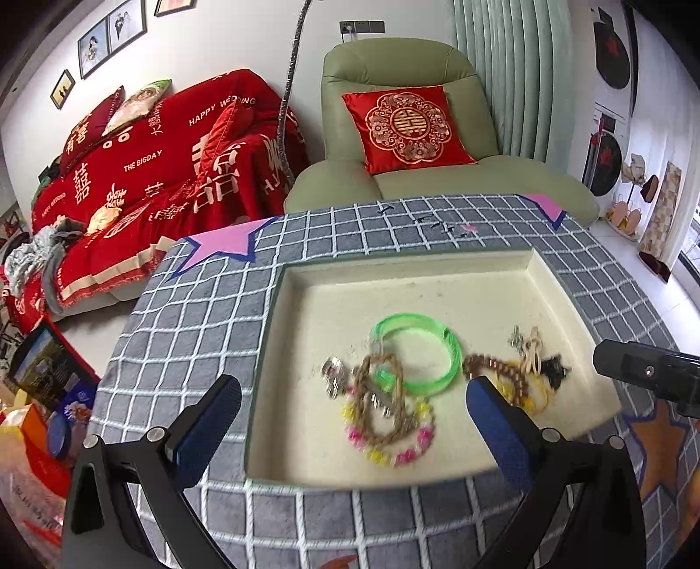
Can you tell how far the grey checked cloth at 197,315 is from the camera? Its depth is about 11.1 inches.
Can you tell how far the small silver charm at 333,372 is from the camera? Its depth is about 8.2 inches.
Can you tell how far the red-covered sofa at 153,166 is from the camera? Its depth is about 41.3 inches.
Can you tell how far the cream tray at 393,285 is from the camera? Its depth is about 11.1 inches.
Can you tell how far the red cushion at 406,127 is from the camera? Its depth is about 31.4 inches.
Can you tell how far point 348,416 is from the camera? Its depth is about 7.2 inches.
